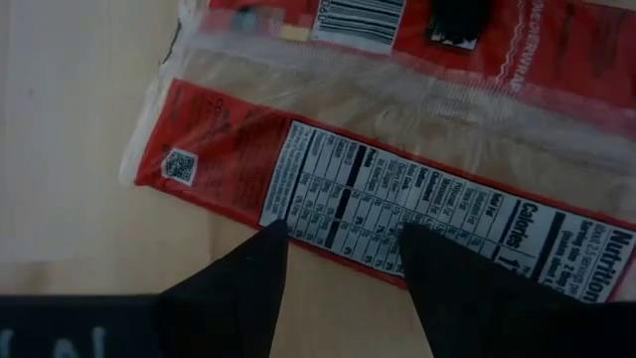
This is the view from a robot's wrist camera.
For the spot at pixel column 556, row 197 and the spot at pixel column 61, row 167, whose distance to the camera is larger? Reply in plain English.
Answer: That would be the spot at pixel column 61, row 167.
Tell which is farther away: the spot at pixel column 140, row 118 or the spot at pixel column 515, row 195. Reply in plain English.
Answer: The spot at pixel column 140, row 118 lies farther out.
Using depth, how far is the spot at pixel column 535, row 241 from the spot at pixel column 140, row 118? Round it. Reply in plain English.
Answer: ~6 inches
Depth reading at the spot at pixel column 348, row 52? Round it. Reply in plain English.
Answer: It's 4 inches away.
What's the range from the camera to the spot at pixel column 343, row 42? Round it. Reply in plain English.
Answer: Estimated at 4 inches.
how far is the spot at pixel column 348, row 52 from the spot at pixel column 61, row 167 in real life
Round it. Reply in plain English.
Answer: I'd say 5 inches.
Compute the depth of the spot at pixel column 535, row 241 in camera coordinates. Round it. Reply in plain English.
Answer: 4 inches from the camera.
